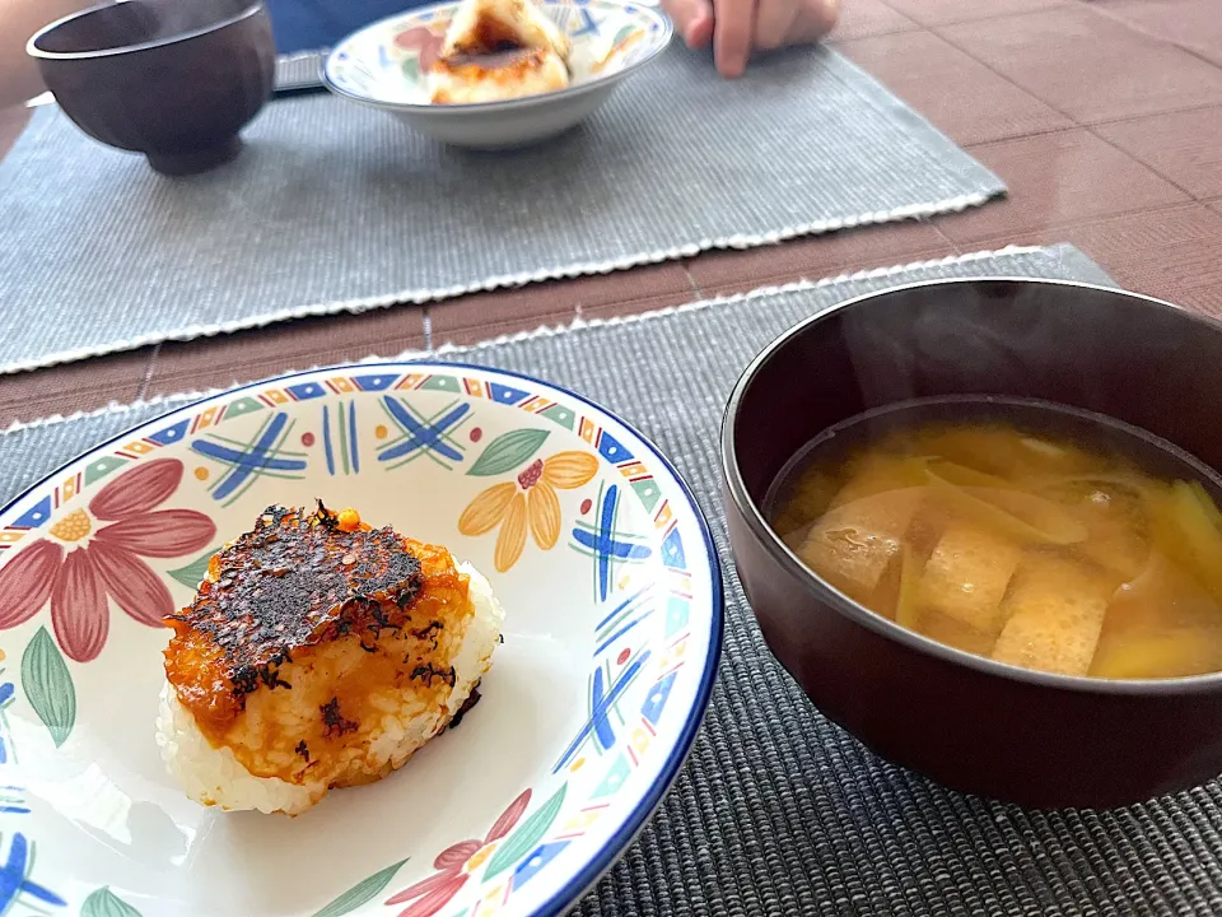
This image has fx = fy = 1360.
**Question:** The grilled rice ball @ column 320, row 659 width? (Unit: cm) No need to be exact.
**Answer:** 8 cm.

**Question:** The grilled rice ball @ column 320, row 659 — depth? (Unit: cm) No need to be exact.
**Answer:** 31 cm.

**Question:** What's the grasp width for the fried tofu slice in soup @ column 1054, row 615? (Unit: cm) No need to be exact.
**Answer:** 2 cm.

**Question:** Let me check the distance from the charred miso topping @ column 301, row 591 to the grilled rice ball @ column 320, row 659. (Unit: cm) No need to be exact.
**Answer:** 2 cm.

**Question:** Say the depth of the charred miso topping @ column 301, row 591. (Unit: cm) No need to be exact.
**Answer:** 32 cm.

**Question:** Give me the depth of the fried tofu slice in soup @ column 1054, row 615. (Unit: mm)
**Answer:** 297 mm.

